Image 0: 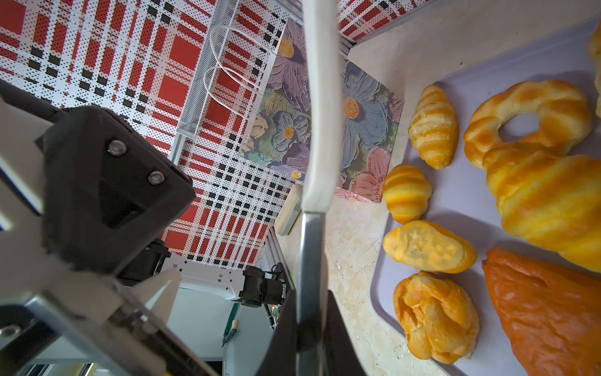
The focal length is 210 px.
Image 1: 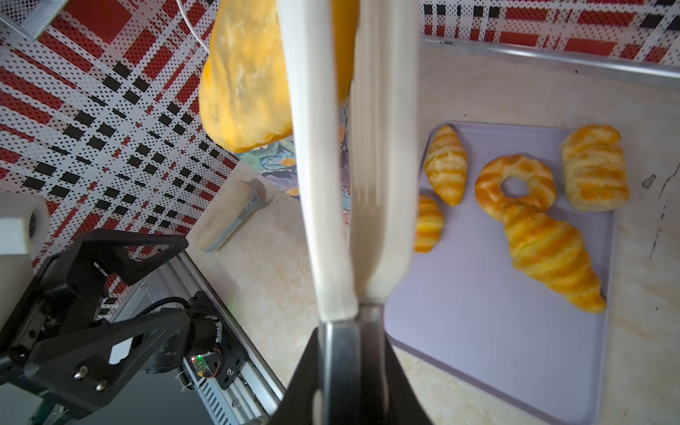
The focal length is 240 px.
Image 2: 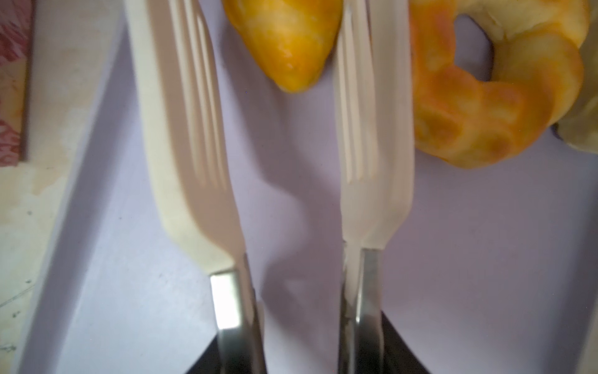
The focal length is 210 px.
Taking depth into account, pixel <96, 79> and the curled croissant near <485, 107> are seventeen centimetres apart.
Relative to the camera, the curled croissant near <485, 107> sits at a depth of nine centimetres.
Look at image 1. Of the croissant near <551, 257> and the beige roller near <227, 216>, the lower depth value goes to the croissant.
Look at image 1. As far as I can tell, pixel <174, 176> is sixty-one centimetres from the camera.
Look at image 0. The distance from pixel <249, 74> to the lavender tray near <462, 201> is seventy centimetres.
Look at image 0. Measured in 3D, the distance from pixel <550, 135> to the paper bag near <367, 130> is twenty-four centimetres.
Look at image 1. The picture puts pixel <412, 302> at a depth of thirty-eight centimetres.
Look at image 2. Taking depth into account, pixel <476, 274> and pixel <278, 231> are twelve centimetres apart.
